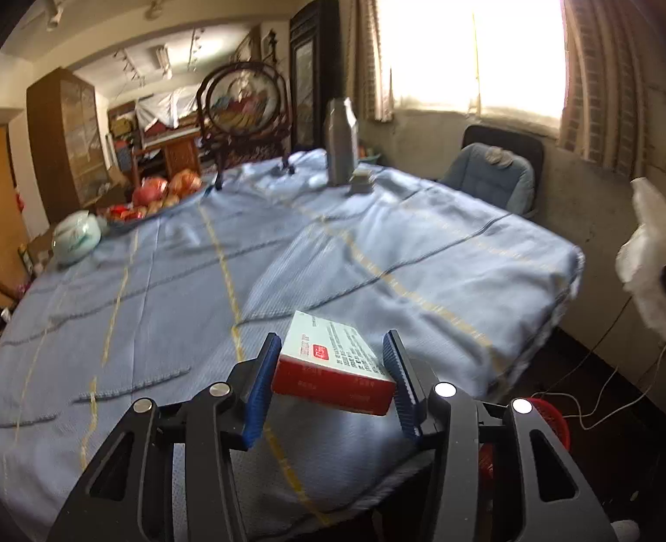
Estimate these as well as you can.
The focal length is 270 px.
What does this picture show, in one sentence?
A two-fingered gripper holds a small box in front of a cloth-covered table in a furnished room with a bright window.
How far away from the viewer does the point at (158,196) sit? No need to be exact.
About 22 inches.
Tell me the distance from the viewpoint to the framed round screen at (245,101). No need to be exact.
About 24 inches.
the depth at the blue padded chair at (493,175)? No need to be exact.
About 35 inches.
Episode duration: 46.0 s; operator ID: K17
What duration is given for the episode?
46.0 s
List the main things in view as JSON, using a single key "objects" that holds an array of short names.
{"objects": ["gripper", "small box", "cloth-covered table", "metal flask", "round ornamental screen", "chair", "window", "curtains", "cabinet", "jar", "cables"]}
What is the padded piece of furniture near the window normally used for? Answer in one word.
Sitting
